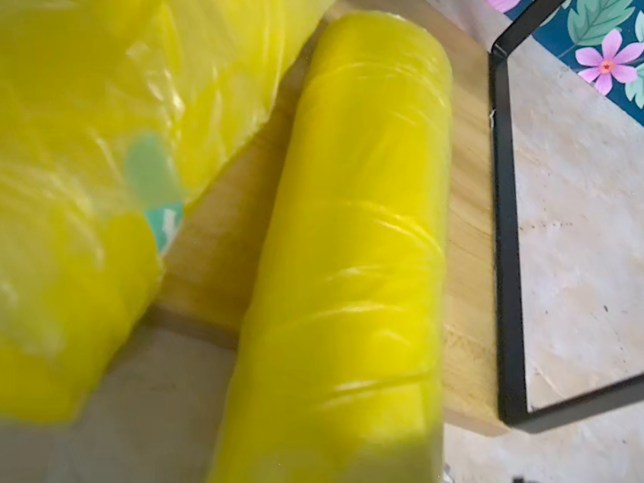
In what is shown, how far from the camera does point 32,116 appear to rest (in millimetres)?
88

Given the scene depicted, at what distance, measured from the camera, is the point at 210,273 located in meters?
0.146

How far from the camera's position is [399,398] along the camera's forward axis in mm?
100

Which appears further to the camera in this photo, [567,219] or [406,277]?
[567,219]

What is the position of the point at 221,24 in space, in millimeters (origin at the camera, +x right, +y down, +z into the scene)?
(-20, -44, 118)

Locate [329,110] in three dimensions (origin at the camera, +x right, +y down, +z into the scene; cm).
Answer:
(0.3, -3.5, 14.6)

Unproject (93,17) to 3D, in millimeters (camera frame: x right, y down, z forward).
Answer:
(-37, -37, 100)

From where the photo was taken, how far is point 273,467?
0.305ft

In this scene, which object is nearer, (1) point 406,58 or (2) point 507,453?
(1) point 406,58

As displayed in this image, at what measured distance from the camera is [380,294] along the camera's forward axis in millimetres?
111

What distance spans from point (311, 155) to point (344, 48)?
1.62 inches

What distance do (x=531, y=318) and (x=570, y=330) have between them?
0.028 m

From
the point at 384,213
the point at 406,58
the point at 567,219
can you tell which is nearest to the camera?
the point at 384,213

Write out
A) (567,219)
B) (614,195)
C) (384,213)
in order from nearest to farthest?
(384,213), (567,219), (614,195)

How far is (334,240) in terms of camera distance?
118 mm

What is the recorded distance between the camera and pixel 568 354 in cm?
21.9

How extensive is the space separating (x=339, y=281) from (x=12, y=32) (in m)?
0.066

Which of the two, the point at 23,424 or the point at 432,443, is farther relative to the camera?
the point at 23,424

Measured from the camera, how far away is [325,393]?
0.324 ft

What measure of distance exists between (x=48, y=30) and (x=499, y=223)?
17.0 cm

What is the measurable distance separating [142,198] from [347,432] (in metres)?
0.052

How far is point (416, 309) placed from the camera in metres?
0.113

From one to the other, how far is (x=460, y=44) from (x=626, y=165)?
0.576 feet
